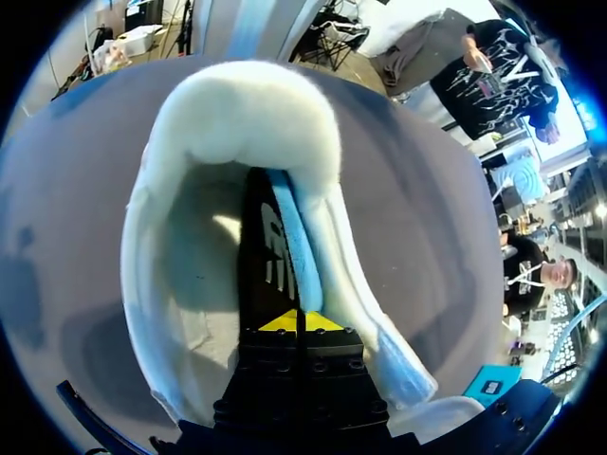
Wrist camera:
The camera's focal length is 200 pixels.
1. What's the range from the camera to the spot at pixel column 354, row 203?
The depth of the spot at pixel column 354, row 203 is 18.6 cm.
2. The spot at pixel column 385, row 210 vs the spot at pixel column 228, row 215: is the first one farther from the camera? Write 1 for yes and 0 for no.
1
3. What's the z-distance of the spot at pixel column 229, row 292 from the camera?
By my estimate, the spot at pixel column 229, row 292 is 12.7 cm from the camera.
